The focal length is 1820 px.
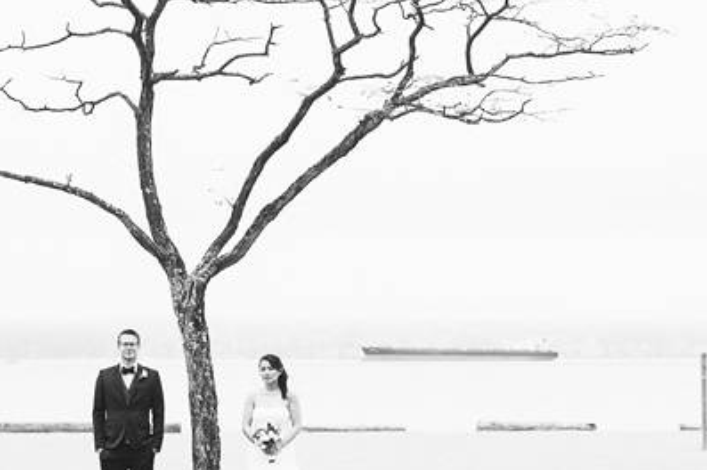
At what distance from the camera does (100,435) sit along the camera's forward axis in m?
13.8

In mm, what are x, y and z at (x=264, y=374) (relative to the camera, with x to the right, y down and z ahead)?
(-696, 1093, 14365)

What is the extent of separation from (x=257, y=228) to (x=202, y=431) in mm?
1669

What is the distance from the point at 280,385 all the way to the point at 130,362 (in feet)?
4.50

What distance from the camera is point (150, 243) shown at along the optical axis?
47.3 ft

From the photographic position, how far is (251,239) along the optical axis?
14411 millimetres

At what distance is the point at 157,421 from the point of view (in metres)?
13.4

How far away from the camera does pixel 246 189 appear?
47.0ft

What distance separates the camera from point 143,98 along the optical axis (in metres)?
14.4

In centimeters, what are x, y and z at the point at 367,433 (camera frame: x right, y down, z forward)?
(27, 367, 3391)

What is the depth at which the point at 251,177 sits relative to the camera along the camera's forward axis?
14237 mm

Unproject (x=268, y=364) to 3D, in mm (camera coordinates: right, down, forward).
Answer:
(-662, 1001, 14243)

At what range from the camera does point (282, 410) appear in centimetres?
1428

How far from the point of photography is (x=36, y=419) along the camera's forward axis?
4204cm
